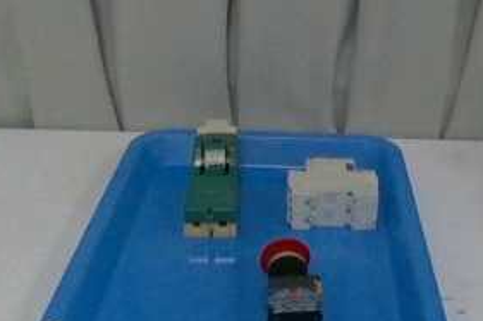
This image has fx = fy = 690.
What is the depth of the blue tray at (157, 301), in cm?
50.8
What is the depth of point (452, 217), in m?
0.613
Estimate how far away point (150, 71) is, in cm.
69.8
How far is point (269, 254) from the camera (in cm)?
50.9
